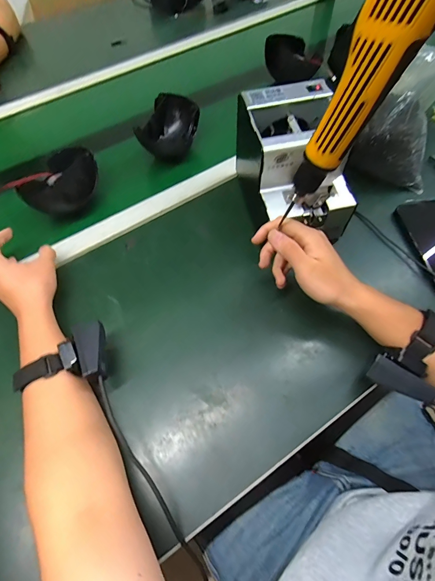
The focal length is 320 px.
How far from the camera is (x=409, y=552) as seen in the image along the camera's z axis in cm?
25.1

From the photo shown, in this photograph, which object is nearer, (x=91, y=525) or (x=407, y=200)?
(x=91, y=525)

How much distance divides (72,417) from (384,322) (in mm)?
354

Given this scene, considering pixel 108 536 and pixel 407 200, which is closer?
pixel 108 536

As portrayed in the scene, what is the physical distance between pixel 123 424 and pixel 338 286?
1.030 ft

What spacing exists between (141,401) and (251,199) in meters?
0.353

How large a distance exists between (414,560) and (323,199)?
1.256 ft

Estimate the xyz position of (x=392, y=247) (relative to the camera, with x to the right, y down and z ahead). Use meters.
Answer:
(0.275, -0.067, 0.507)

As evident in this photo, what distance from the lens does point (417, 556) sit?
0.783ft

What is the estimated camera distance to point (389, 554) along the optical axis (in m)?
0.268

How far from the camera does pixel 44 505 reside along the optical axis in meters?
0.277

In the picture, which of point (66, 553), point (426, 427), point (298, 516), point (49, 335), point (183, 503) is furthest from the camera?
point (426, 427)

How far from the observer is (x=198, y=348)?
0.469m

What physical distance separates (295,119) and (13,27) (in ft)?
2.973

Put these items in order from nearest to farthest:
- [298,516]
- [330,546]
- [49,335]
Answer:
[330,546]
[49,335]
[298,516]

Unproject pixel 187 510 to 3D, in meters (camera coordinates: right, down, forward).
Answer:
(-0.032, 0.233, 0.341)

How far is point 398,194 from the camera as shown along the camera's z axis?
1.826 feet

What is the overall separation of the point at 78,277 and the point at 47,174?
0.176 metres

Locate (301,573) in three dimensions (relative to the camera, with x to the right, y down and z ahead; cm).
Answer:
(6.2, 20.8, 23.7)

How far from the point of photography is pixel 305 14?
98.7 centimetres

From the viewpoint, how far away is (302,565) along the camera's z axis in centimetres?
24.4

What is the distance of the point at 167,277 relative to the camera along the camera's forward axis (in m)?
0.502

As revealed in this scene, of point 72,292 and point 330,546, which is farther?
point 72,292
